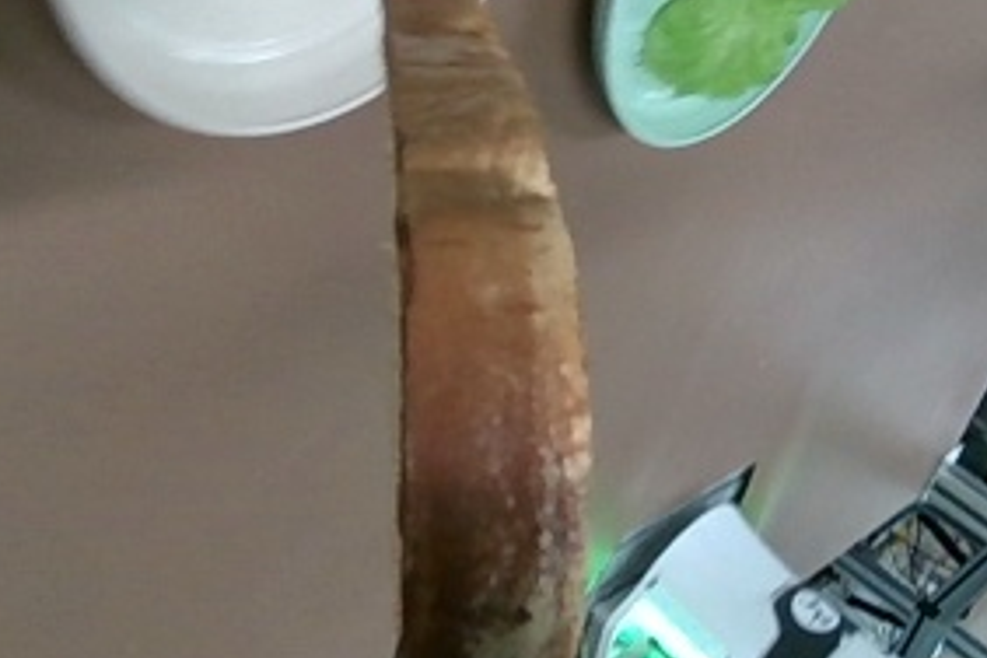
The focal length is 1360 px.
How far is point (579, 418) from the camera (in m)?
0.130
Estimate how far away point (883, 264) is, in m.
1.143
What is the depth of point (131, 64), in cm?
42.0
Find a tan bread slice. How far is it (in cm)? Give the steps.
Pixel: (495, 477)
Endpoints: (402, 474), (591, 468)
Apparent size = √((591 - 402)² + (474 - 468)²) = 189 px
True size ≈ 1.8 cm
Distance from the camera = focal length · true size / apparent size = 1360 · 1.8 / 189 = 13.0 cm
